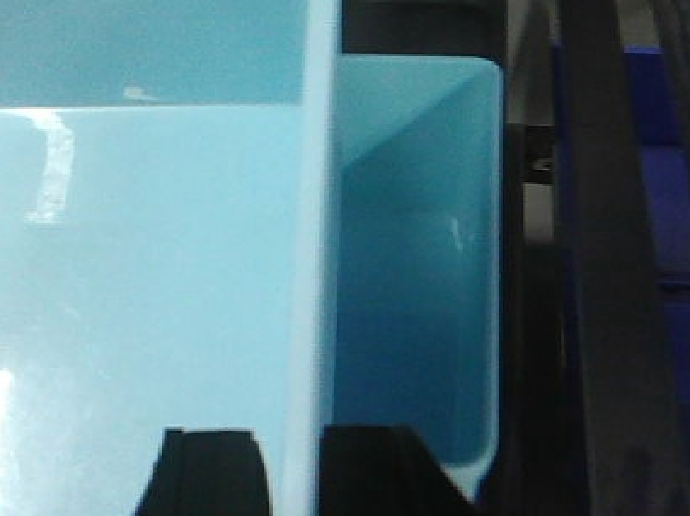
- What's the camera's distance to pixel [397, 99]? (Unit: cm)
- about 46 centimetres
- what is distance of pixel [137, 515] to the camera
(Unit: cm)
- about 9 centimetres
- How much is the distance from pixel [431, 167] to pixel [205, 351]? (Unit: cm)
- about 32 centimetres
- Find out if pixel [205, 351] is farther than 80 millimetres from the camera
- yes
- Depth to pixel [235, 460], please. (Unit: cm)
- about 10 centimetres
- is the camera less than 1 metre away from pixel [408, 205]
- yes
